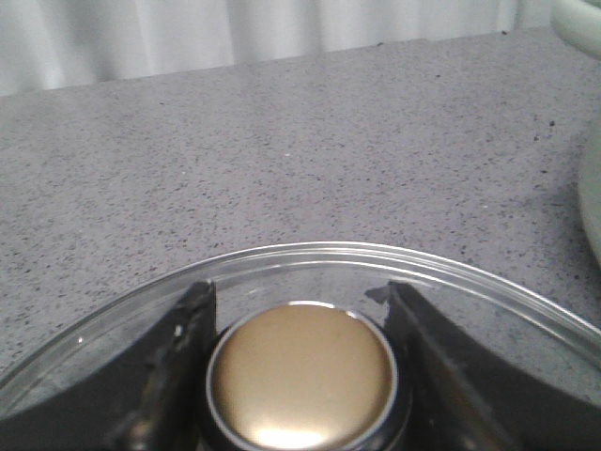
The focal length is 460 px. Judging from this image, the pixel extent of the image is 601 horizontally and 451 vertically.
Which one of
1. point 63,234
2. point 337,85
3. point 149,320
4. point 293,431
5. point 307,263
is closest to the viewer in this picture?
point 293,431

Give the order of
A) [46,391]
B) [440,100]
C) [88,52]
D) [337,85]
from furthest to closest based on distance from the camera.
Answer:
1. [88,52]
2. [337,85]
3. [440,100]
4. [46,391]

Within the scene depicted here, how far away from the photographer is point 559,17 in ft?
0.455

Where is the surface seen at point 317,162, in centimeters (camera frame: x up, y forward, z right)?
(3.1, 31.8, 1.2)

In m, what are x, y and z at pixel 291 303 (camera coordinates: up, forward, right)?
(-0.021, 0.099, -0.002)

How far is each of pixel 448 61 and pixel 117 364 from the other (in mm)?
429

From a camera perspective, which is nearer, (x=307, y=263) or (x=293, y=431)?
(x=293, y=431)

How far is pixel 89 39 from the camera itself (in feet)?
1.564

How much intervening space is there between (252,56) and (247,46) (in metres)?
0.012

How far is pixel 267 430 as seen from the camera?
0.078 m

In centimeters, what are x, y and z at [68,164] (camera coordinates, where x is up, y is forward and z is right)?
(3.2, 35.3, -17.6)

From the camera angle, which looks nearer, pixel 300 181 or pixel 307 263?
pixel 307 263

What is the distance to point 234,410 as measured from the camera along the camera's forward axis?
8.2 cm

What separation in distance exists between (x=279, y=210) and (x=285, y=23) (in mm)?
282

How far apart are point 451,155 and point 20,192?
29.7 cm

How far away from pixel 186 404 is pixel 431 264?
0.159 metres

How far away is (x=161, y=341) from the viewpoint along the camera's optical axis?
8.3 cm

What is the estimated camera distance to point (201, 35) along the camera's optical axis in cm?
47.6

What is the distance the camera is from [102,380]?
0.232 feet

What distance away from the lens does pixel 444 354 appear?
0.079 metres

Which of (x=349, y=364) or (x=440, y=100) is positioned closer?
(x=349, y=364)

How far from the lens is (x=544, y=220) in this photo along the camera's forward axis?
244 mm

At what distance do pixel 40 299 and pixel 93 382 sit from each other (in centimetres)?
19.7
